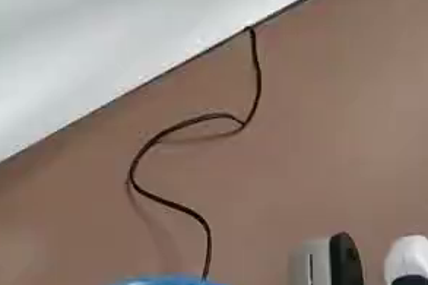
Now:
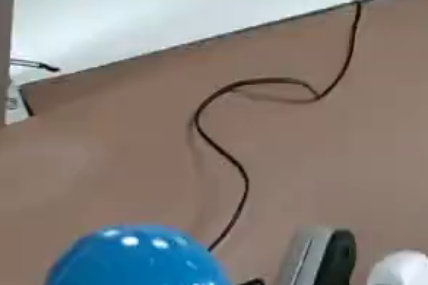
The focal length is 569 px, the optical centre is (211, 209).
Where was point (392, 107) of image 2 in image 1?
[315, 116]
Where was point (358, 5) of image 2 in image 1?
[251, 31]
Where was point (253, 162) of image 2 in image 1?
[204, 205]
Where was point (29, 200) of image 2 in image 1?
out of view
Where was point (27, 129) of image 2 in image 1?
out of view
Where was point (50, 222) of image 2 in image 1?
out of view
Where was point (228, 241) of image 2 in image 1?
out of view
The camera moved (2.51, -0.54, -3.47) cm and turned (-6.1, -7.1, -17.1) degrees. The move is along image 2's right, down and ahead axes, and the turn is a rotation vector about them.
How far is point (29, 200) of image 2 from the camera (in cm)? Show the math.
Match in image 1: out of view, so can't triangulate
Estimated depth ≈ 48.6 cm
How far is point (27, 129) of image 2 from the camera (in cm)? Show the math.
Match in image 1: out of view, so can't triangulate
Estimated depth ≈ 50.6 cm
